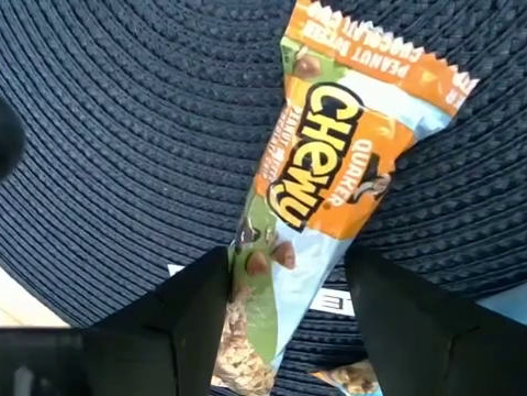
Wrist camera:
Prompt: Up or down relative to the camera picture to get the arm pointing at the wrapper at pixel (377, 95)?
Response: Up.

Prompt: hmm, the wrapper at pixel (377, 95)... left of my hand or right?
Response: Right.

